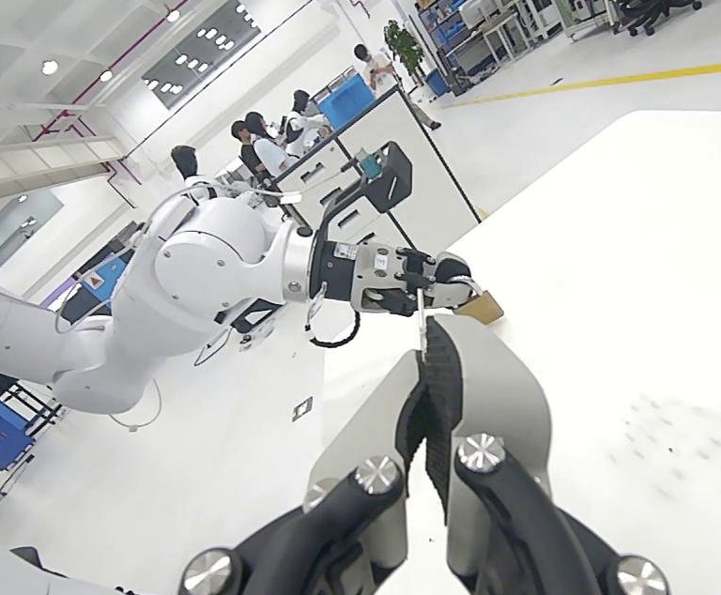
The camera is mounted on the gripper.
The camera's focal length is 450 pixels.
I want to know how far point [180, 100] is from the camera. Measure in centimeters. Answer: Looks like 658.6 cm.
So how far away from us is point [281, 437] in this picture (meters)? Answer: The camera is 2.488 m from point [281, 437].
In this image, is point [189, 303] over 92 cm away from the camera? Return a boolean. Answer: False
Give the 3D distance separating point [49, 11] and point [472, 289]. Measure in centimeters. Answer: About 636.0 cm, straight-line.
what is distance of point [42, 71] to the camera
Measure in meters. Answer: Looks like 5.735 m.
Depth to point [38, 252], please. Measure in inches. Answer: It's 246.4 in away.
